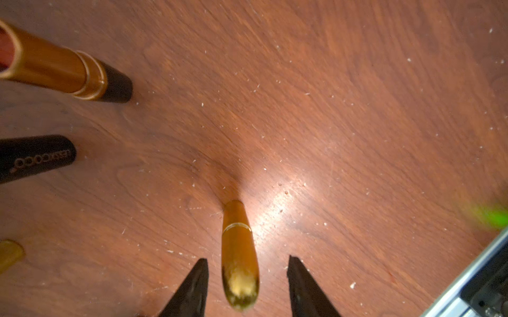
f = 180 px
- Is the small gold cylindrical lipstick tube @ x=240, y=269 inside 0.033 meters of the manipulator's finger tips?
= yes
